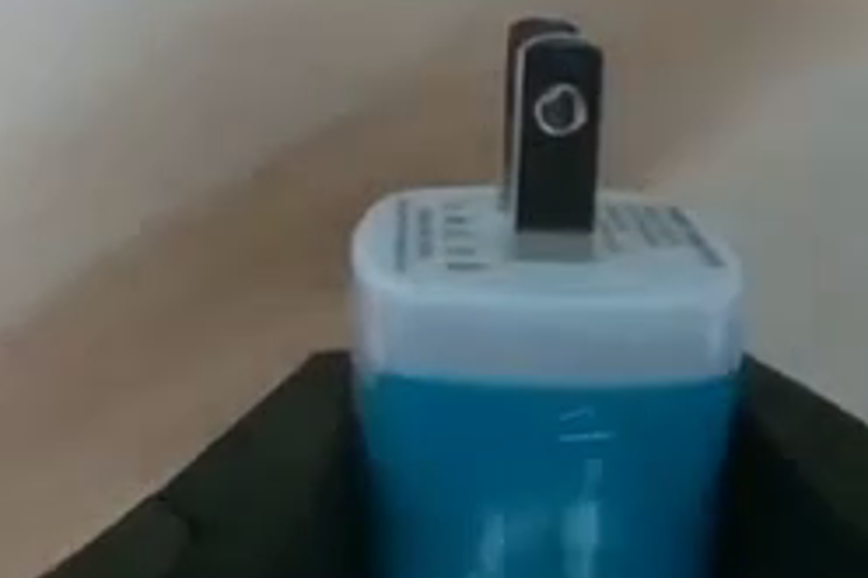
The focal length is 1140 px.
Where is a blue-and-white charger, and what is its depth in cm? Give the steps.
Position in the image: (544, 443)
Edge pixels: (355, 362), (740, 362)
Apparent size = 740 - 355 = 385 px
Real size ≈ 2.8 cm
Distance = focal length × real size / apparent size = 1140 × 2.8 / 385 = 8.3 cm
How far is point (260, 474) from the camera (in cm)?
7.8
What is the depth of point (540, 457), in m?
0.08
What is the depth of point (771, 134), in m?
0.13
